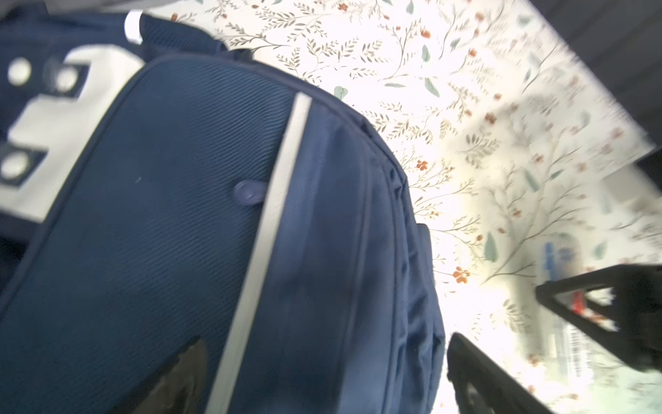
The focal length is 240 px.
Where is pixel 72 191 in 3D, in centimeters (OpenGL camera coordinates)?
(-13.7, 0.8, -12.5)

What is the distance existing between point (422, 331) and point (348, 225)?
0.101 metres

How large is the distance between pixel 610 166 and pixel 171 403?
0.524 meters

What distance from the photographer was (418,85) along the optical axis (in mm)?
336

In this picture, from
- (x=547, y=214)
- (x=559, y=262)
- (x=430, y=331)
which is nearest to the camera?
(x=430, y=331)

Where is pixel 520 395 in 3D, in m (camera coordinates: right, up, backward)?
(0.048, -0.045, -0.062)

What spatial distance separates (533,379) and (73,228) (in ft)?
1.292

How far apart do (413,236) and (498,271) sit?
15.6 centimetres

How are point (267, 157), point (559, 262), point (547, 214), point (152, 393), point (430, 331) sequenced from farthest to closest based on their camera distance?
point (547, 214), point (559, 262), point (430, 331), point (267, 157), point (152, 393)

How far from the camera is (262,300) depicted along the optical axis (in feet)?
0.407

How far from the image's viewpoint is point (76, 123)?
0.510 feet

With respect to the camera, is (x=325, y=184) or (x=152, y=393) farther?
(x=325, y=184)

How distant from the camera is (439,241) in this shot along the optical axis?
0.277 m

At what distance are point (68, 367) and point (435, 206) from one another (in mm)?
310

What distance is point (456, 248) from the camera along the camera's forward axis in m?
0.278

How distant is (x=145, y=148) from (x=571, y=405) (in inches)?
16.78

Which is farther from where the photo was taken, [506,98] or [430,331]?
[506,98]

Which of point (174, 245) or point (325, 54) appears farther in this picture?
point (325, 54)

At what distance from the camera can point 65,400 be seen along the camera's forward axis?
0.103 meters

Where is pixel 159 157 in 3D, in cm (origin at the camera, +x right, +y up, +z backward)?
(-9.7, 2.6, -13.6)

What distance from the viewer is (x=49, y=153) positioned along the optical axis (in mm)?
149

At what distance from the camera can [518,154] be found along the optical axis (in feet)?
1.073

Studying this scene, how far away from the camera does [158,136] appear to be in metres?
0.140
